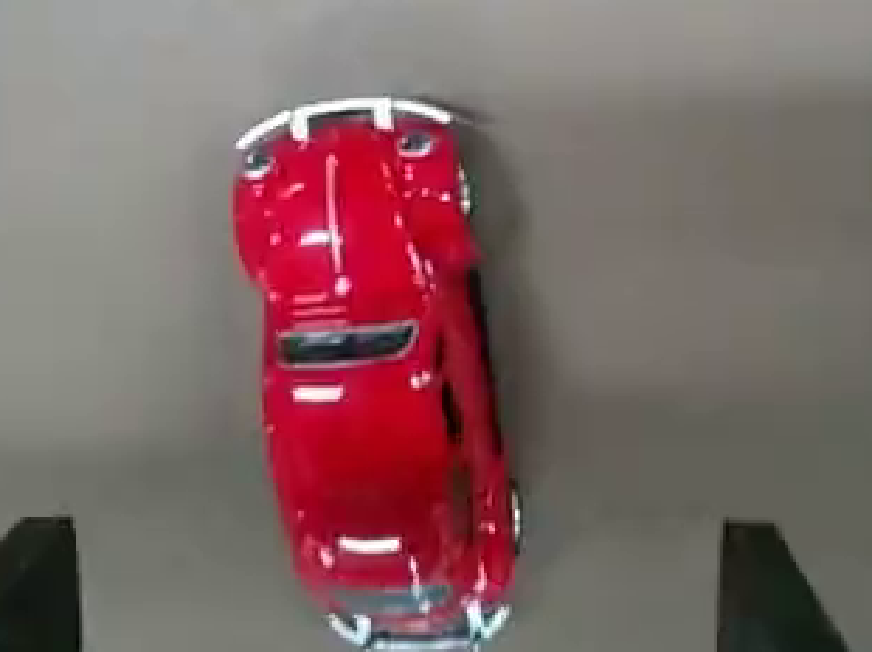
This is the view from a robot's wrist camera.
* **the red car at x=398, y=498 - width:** 1.7 inches
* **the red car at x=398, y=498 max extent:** 4.5 inches
